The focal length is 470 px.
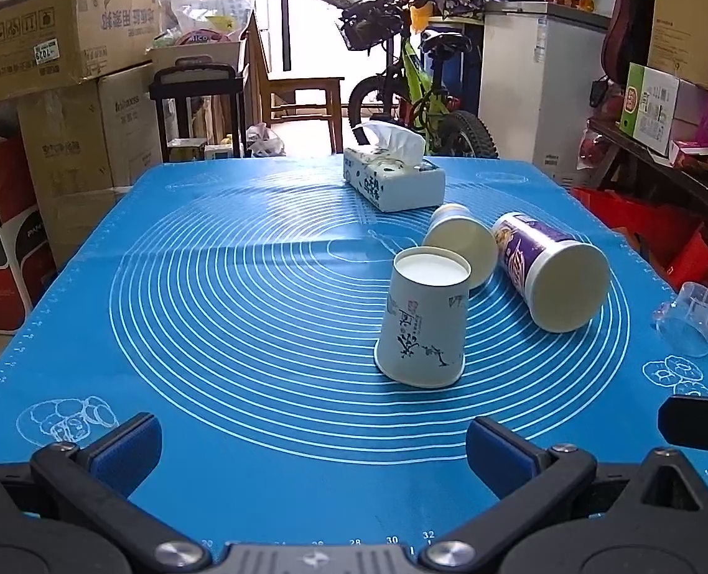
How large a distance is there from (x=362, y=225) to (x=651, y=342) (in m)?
0.340

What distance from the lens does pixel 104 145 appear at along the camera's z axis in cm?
84.5

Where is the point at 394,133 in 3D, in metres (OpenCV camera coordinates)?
(0.052, -0.194, 0.564)

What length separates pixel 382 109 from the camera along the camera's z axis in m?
1.746

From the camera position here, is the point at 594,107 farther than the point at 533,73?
No

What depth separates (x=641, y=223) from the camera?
1074 millimetres

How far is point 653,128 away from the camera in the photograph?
0.983 meters

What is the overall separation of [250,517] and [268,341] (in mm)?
155

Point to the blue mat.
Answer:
[223, 306]

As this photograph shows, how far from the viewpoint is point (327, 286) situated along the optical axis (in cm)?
42.7

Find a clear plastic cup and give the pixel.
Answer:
[690,318]

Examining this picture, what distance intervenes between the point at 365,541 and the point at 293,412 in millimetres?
104

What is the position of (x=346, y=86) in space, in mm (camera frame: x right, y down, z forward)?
(-22, -879, 1906)

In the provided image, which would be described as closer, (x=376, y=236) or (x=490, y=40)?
(x=376, y=236)

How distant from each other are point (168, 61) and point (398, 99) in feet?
3.367

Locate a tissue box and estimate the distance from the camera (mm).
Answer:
[394,179], 550 mm

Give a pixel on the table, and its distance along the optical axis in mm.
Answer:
[204, 461], 255 mm

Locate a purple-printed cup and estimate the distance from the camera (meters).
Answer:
[550,275], 0.348 meters

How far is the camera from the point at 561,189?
692 millimetres

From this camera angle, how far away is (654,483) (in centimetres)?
7.5

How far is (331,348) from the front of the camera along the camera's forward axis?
35.3cm

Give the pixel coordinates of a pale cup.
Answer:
(460, 241)

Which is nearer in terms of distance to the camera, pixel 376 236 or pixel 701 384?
pixel 701 384
